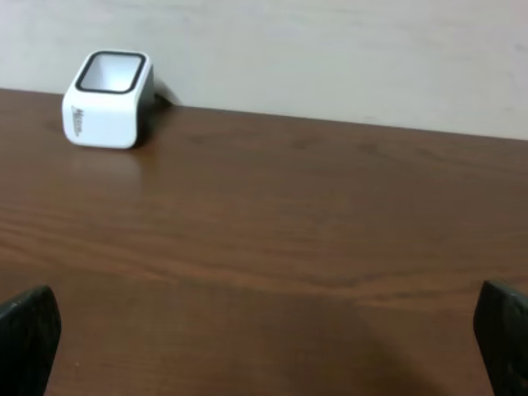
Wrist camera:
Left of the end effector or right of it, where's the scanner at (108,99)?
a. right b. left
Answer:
b.
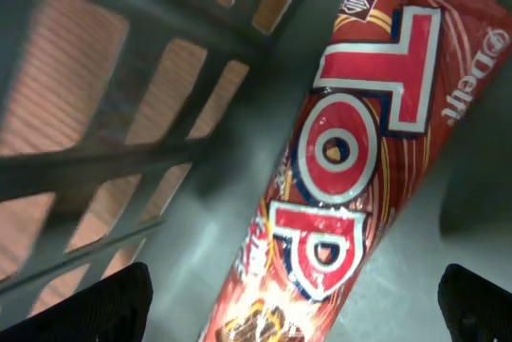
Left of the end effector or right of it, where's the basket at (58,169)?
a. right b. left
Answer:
b.
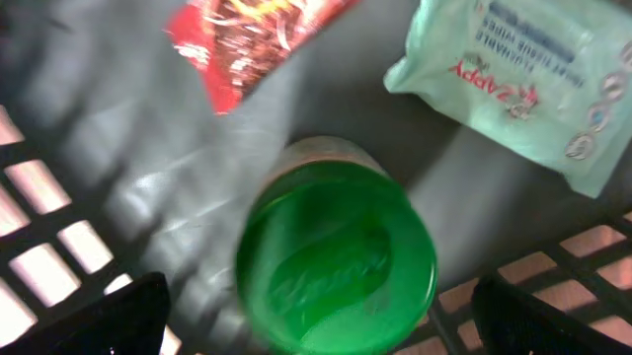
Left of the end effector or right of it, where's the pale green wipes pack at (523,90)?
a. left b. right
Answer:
b.
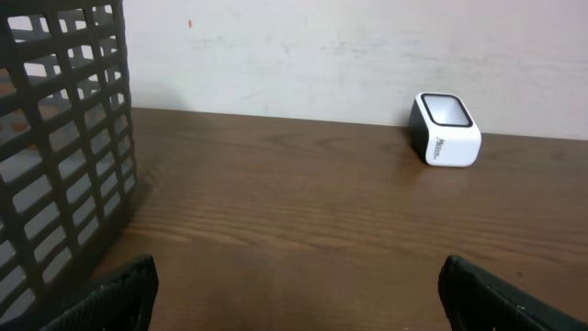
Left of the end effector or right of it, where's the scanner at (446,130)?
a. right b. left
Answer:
a.
